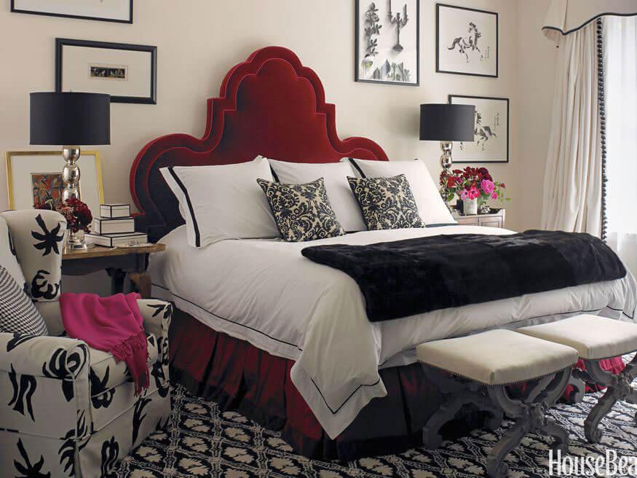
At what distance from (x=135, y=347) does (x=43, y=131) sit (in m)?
1.48

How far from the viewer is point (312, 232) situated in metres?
3.59

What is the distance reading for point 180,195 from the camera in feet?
12.3

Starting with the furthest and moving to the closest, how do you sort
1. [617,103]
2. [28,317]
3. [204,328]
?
[617,103] → [204,328] → [28,317]

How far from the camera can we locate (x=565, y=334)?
2.71 m

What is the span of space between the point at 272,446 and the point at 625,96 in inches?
157

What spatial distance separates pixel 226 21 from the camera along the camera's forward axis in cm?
440

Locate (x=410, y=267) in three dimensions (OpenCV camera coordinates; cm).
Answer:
(38, 12, 267)

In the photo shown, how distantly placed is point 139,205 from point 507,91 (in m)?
3.54

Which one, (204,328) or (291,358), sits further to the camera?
(204,328)

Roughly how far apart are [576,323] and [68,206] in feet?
8.46

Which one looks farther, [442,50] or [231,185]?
[442,50]

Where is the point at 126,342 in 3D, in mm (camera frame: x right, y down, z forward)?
(-740, 397, 2529)

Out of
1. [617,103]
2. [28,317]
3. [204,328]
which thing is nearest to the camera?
[28,317]

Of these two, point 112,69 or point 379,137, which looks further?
point 379,137

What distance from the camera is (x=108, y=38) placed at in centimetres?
402

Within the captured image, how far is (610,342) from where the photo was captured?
2.67m

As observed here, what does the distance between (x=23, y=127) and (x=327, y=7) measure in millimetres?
2297

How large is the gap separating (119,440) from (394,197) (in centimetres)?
223

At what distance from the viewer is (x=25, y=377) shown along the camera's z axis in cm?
224

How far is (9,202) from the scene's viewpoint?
3.76 metres

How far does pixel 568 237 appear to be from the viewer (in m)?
3.39

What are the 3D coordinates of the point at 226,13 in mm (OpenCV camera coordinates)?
(-620, -1513, 4394)
